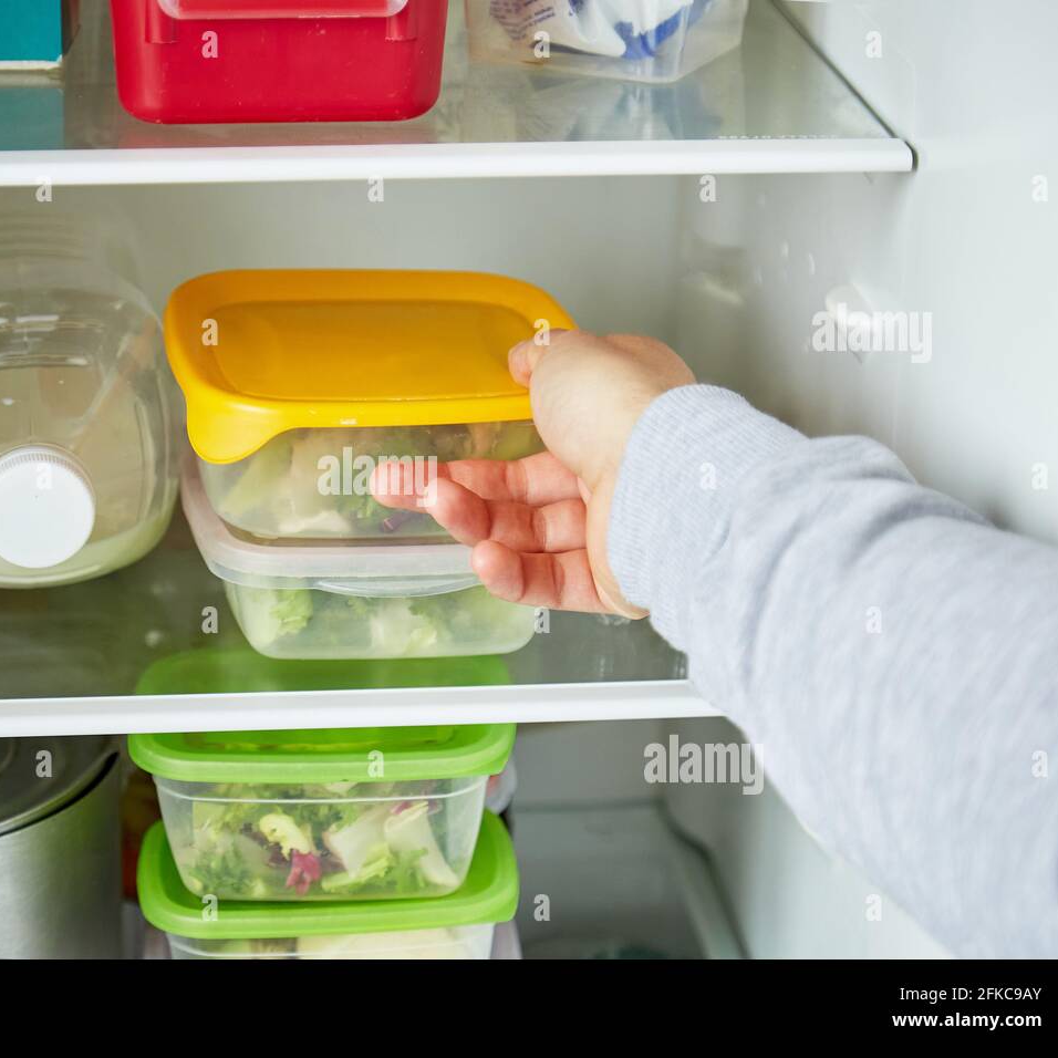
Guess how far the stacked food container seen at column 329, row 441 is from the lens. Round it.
about 0.75 meters

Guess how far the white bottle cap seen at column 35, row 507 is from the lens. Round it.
about 0.73 meters

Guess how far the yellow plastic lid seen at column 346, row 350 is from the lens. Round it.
about 0.79 meters

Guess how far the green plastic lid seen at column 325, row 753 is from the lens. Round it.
about 0.80 meters

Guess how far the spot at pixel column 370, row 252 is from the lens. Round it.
about 0.93 meters

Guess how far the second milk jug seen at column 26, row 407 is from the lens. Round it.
about 0.80 meters

